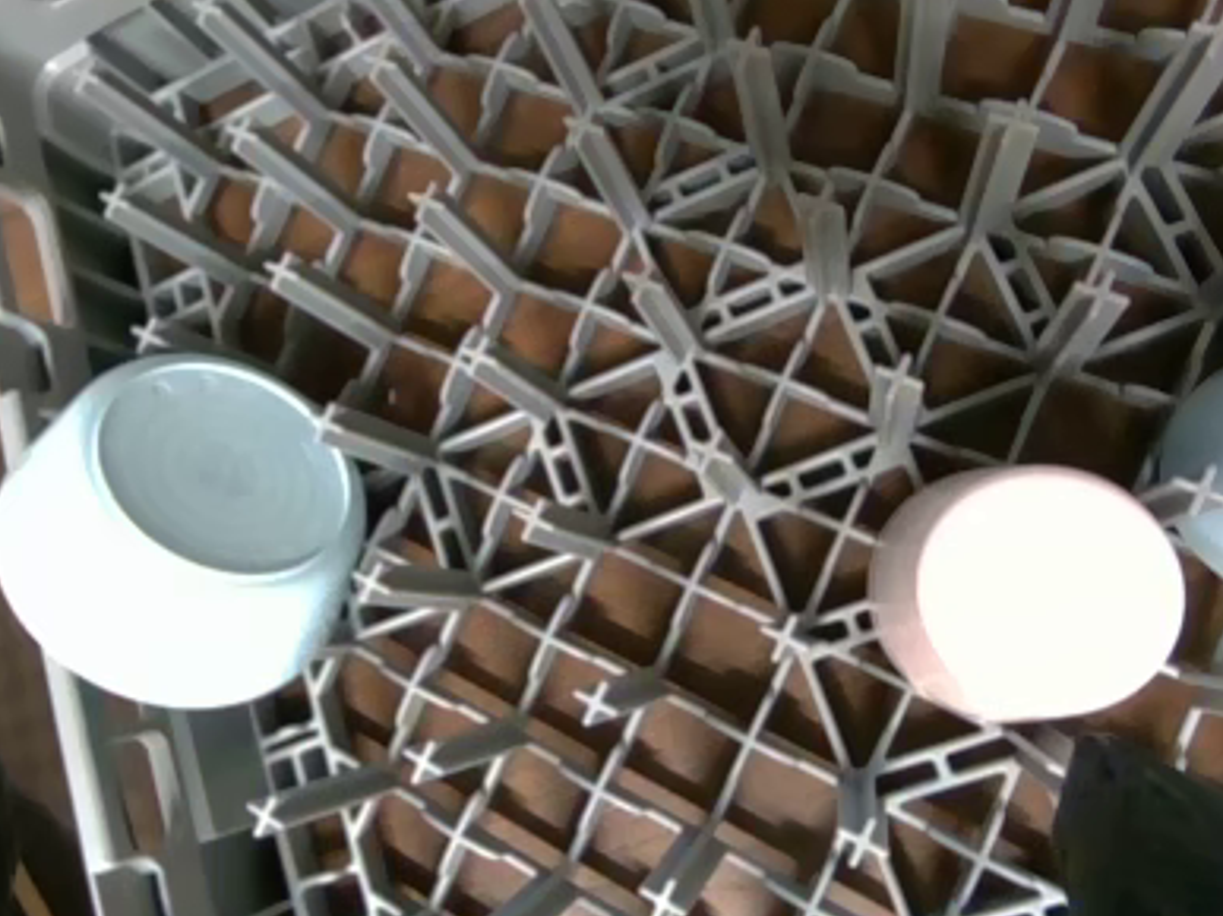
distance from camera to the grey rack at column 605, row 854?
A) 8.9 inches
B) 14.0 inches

B)

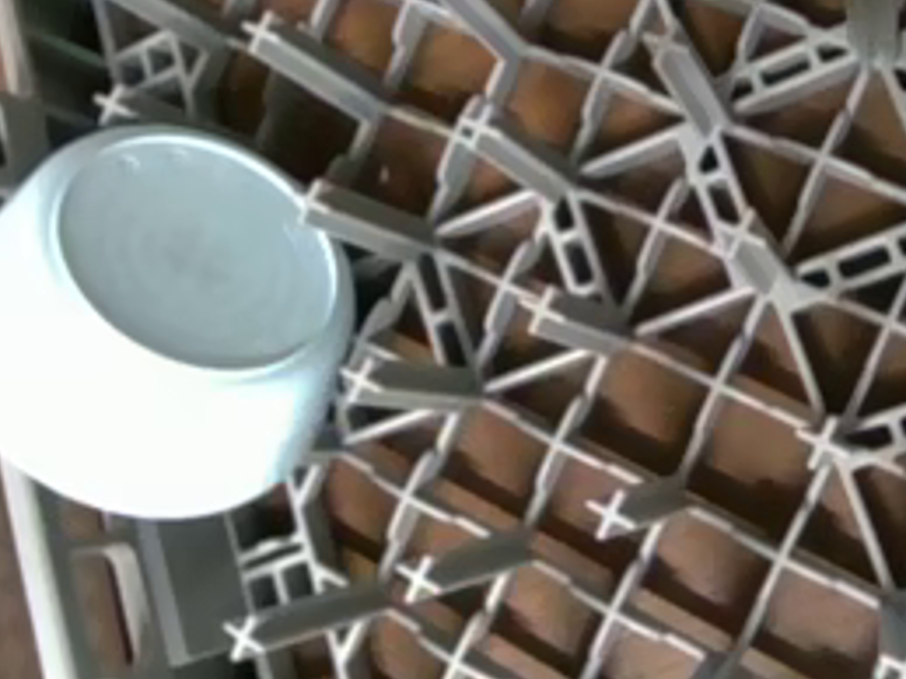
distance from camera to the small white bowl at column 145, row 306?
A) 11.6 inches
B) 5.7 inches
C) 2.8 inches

A)

